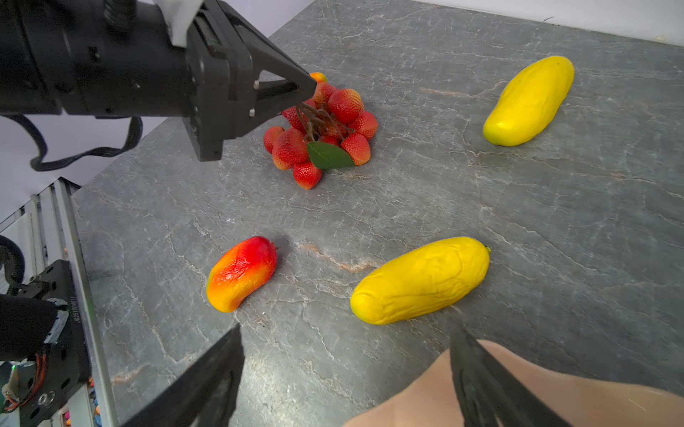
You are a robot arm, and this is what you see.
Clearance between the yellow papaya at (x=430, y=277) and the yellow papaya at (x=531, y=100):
11.7 cm
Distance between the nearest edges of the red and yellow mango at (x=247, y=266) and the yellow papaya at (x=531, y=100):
25.3 cm
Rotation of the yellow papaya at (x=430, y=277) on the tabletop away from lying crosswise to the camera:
18 deg
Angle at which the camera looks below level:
59 deg
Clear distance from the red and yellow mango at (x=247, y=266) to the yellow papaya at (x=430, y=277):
9.5 cm
